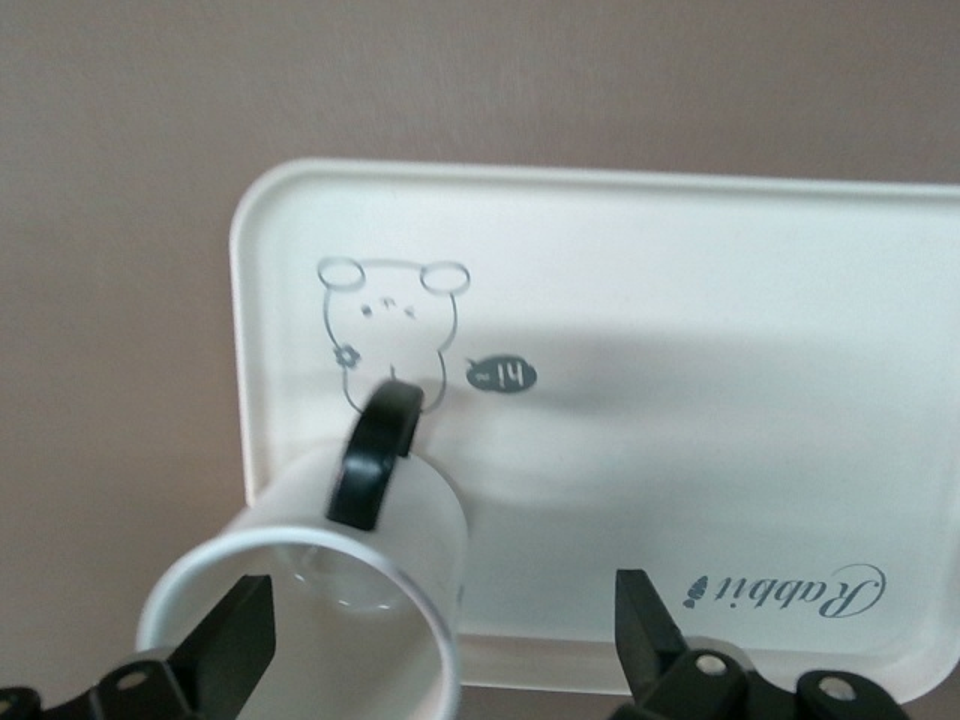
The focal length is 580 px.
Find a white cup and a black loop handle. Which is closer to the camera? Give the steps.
White cup: pixel (428, 518), depth ≈ 20.2 cm
Black loop handle: pixel (377, 452), depth ≈ 17.2 cm
Comparison: 17.2 < 20.2
Closer to the camera: black loop handle
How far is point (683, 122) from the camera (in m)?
0.213
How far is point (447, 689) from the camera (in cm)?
17.1
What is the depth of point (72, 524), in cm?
25.8
